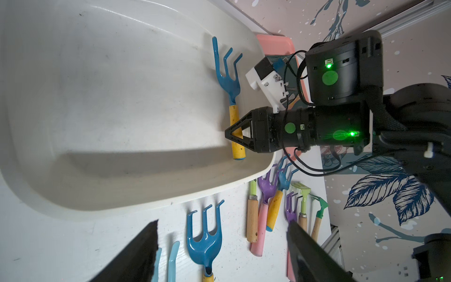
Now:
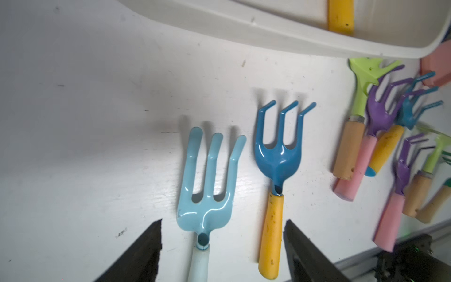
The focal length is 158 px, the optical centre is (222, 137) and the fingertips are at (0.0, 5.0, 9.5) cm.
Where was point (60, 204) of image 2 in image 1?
out of view
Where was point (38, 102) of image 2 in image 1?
out of view
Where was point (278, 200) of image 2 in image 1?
[209, 280]
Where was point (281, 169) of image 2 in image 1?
[209, 252]
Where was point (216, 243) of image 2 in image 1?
out of view
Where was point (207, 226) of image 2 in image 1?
out of view
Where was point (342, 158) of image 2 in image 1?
[249, 226]
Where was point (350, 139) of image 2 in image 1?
[251, 212]
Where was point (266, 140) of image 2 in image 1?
[195, 234]
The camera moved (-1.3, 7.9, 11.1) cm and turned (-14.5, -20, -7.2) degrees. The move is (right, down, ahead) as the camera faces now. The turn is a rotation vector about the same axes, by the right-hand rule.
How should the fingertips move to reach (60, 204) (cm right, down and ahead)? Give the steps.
In image 1: out of view, so can't triangulate
Estimated depth ≈ 13.5 cm
Right of the camera ≈ -13.9 cm
Down from the camera ≈ 5.4 cm
Offset = (right, down, depth) − fingertips = (-13.9, 5.4, 13.5) − (0.0, 5.0, 9.5) = (-13.9, 0.4, 4.0) cm
Would the fingertips close on that exact spot? no
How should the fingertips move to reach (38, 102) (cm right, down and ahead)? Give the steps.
In image 1: out of view, so can't triangulate
Estimated depth ≈ 12.2 cm
Right of the camera ≈ -14.3 cm
Down from the camera ≈ -2.5 cm
Offset = (right, down, depth) − fingertips = (-14.3, -2.5, 12.2) − (0.0, 5.0, 9.5) = (-14.3, -7.5, 2.7) cm
Would the fingertips close on that exact spot? no
